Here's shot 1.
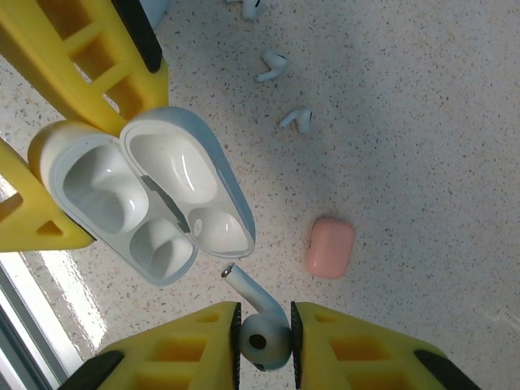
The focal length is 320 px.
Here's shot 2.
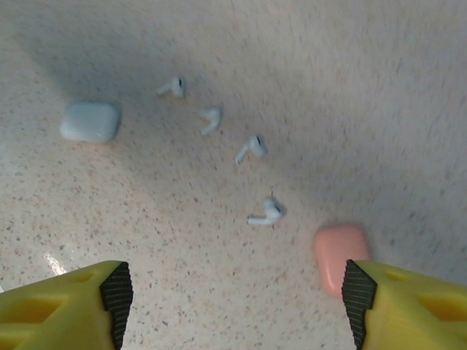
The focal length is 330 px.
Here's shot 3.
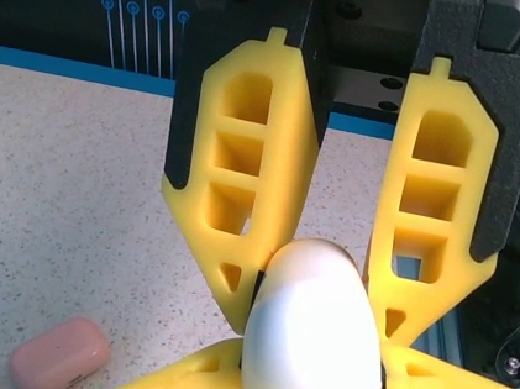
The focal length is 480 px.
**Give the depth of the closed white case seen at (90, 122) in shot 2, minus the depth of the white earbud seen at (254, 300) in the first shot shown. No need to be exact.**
248 mm

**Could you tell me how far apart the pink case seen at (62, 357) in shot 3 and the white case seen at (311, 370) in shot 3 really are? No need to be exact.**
roughly 319 mm

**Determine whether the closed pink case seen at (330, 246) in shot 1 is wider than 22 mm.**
yes

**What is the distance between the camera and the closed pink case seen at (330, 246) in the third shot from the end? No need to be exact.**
roughly 308 mm

